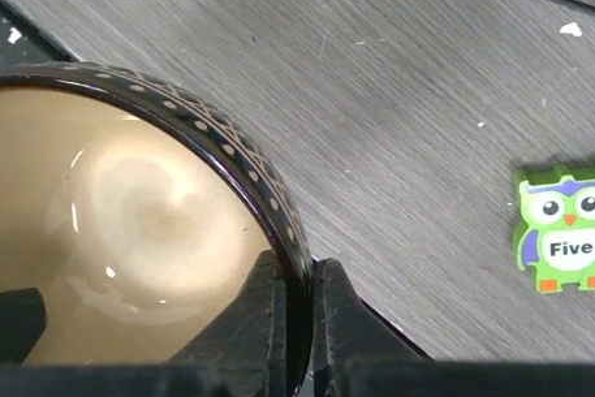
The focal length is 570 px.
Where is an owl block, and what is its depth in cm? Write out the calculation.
Pixel: (568, 238)
Opposite edges: (561, 164), (573, 283)
Apparent size = sqrt((573 - 561)^2 + (283 - 164)^2) = 120 px
Actual size: about 6.7 cm
Depth = focal length * actual size / apparent size = 570 * 6.7 / 120 = 31.8 cm
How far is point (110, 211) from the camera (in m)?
0.172
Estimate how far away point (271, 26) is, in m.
0.302
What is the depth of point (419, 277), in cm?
34.5
